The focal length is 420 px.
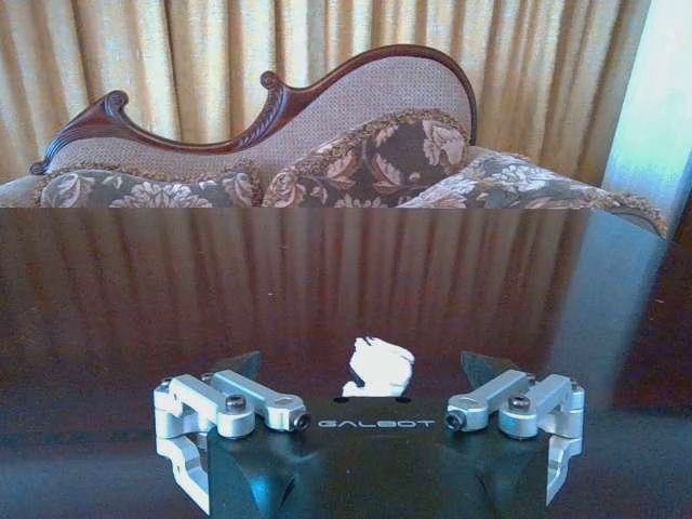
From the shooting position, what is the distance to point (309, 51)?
1961 millimetres

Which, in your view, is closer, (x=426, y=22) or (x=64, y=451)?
(x=64, y=451)

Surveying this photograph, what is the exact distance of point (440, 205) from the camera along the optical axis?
1.19 metres

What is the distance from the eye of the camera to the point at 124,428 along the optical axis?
210 mm

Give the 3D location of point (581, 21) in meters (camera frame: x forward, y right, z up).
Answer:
(2.095, 1.193, 1.205)

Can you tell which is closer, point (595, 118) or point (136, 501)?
point (136, 501)

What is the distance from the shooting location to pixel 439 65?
62.00 inches

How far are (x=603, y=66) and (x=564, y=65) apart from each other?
0.20 meters

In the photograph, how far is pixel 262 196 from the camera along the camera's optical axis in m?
1.52

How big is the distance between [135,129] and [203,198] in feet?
1.42

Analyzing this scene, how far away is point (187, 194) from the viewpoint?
1435 mm

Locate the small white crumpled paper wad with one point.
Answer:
(378, 367)

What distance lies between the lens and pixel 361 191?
4.683 feet

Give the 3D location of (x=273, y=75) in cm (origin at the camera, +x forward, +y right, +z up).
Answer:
(155.9, -25.6, 69.3)

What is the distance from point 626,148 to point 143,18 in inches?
86.88

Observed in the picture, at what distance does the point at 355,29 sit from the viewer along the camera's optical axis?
78.42 inches

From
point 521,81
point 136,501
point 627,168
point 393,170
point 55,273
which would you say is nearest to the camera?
point 136,501

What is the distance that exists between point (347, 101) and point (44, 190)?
3.510 feet
